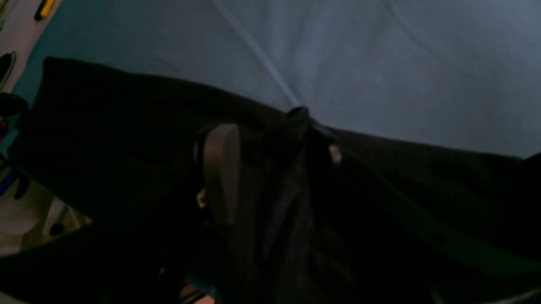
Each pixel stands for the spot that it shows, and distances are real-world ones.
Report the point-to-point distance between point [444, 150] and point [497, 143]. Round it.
About 4 centimeters
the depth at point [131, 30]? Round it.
About 38 centimeters
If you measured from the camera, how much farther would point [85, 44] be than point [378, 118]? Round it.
About 20 centimeters
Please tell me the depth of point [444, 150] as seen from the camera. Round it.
About 19 centimeters
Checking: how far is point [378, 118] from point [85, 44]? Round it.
About 51 centimeters
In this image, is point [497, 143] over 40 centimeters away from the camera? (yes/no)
No
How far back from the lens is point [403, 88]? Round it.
About 21 centimeters
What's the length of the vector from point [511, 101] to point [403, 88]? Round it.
About 8 centimeters
